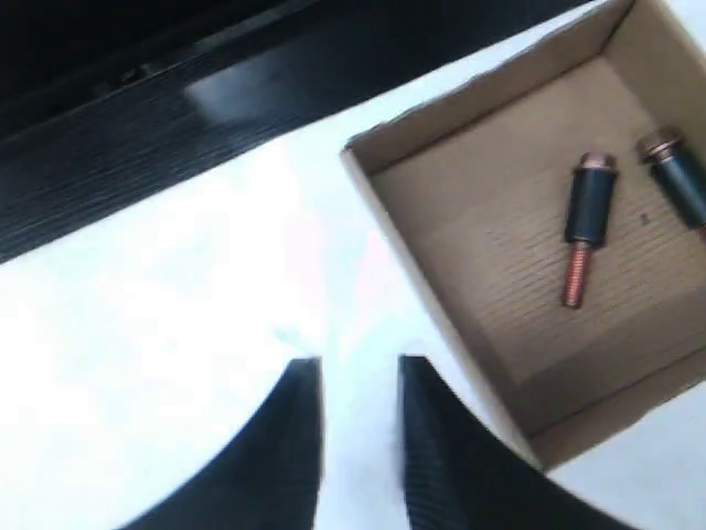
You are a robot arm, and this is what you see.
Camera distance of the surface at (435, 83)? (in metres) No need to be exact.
About 0.29 m.
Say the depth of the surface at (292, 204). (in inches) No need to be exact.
About 11 in.
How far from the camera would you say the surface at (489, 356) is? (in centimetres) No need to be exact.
About 27 cm.
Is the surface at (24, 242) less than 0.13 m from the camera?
No.
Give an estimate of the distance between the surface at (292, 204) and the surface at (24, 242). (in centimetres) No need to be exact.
About 15 cm.
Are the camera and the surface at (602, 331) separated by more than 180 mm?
Yes.
